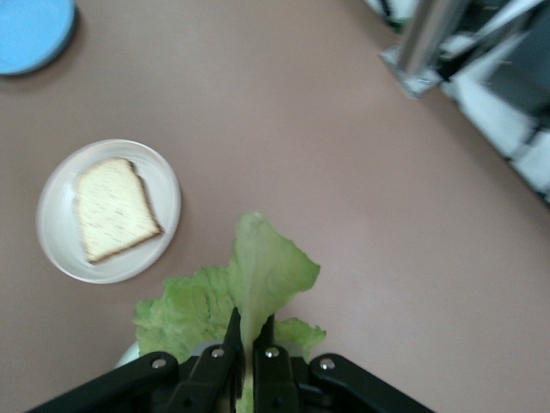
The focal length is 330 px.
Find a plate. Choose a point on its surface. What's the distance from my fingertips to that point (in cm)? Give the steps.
Where the fingertips would meet: at (255, 329), depth ~ 16.4 cm
Plate: at (58, 231), depth ~ 45.3 cm
Forward = object depth - fingertip depth = 45.3 - 16.4 = 28.9 cm
Right of the fingertips ~ -29.1 cm
Down from the fingertips ~ -2.7 cm
Total distance = sqrt(forward**2 + right**2 + down**2) = sqrt(28.9**2 + (-29.1)**2 + (-2.7)**2) = 41.1 cm
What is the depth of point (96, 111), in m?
0.51
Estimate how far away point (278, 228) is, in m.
0.44
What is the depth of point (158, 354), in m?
0.11
